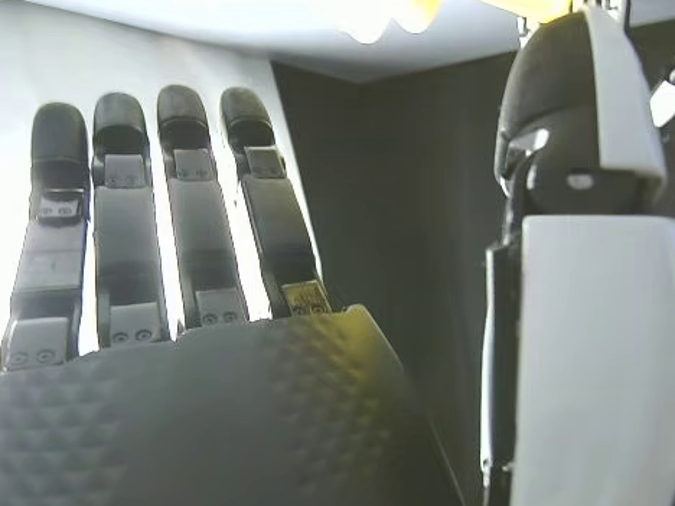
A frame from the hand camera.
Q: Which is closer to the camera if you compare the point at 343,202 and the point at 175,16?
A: The point at 175,16.
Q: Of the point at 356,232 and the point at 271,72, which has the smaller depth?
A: The point at 271,72.
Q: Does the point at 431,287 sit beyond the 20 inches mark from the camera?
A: Yes.
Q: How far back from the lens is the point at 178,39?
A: 25.7 inches.
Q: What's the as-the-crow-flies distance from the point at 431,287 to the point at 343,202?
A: 10.9 inches.
